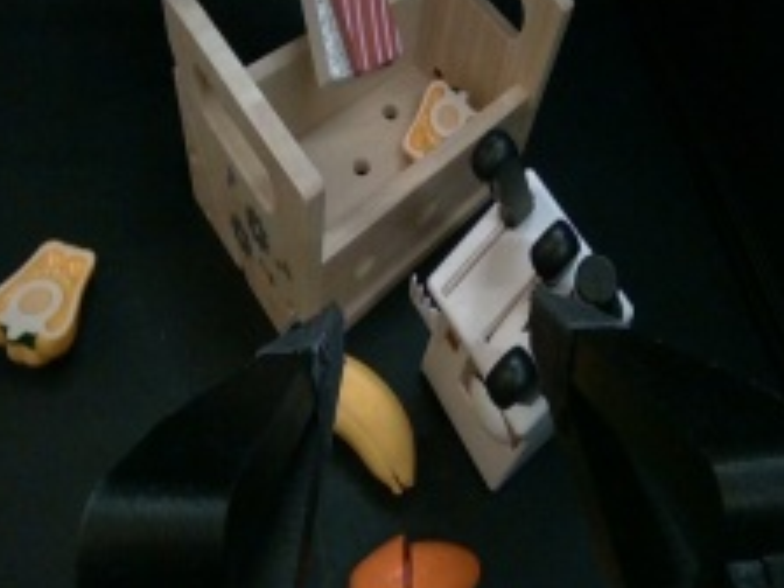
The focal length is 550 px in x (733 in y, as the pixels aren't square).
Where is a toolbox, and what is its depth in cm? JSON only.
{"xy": [313, 187], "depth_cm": 25.7}
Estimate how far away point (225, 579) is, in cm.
7.1
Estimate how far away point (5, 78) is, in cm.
41.8
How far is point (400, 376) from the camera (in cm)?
35.6
